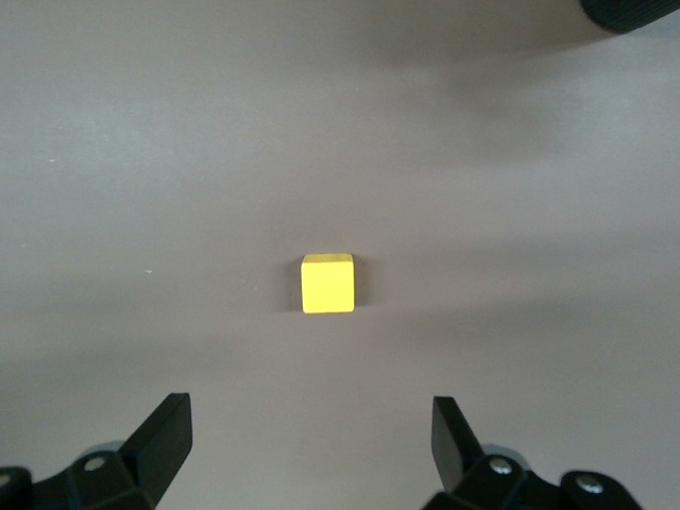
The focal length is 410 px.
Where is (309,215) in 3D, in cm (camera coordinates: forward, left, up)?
(42.5, 3.4, 4.3)

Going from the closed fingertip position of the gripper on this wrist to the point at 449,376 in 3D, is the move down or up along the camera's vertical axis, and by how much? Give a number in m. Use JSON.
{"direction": "down", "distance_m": 0.076}

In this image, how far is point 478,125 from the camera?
0.41 meters

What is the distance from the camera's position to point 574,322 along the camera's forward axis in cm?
45.2

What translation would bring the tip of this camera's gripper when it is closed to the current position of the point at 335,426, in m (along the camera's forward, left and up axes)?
(0.309, -0.002, -0.136)

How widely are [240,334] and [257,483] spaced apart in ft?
0.62

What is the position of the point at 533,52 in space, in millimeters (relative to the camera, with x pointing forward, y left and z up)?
(396, -186, 198)

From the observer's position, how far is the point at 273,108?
0.40 m

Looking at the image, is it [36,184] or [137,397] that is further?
[137,397]

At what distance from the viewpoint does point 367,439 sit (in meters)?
0.48

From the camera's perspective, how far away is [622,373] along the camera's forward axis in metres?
0.47

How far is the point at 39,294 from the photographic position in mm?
437

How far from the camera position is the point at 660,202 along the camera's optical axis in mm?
427

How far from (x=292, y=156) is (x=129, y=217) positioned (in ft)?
0.59

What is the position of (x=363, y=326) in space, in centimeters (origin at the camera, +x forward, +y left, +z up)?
(45.0, -2.3, -7.6)

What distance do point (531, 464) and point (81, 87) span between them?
0.64 meters

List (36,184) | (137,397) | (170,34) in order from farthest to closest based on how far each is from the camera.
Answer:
(137,397)
(36,184)
(170,34)

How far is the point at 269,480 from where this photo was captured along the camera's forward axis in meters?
0.49

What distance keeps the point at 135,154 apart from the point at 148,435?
0.36 m

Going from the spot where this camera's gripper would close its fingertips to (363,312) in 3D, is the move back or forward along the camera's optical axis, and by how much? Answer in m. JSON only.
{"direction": "forward", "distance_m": 0.283}

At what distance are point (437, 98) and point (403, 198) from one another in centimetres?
10.3

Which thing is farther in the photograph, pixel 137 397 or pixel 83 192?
pixel 137 397

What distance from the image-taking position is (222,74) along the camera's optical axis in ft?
1.30

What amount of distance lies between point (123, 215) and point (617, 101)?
51.3cm

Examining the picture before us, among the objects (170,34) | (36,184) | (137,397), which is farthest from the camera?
(137,397)

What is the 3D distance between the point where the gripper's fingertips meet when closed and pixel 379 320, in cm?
28.9
